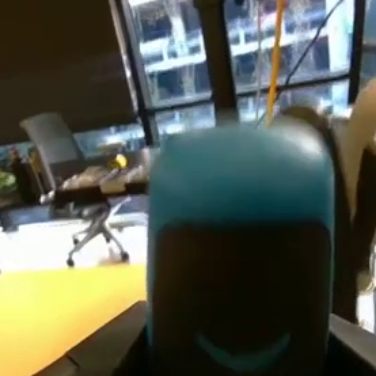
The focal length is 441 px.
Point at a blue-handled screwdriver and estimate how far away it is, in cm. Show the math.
Location: (242, 292)
Edges: (149, 305), (330, 305)
Size in the image = 330 - 149 = 181 px
Real size ≈ 3.3 cm
Distance from the camera = focal length · real size / size in the image = 441 · 3.3 / 181 = 8.0 cm
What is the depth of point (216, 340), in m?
0.078
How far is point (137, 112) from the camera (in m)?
3.276
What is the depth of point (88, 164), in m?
2.321
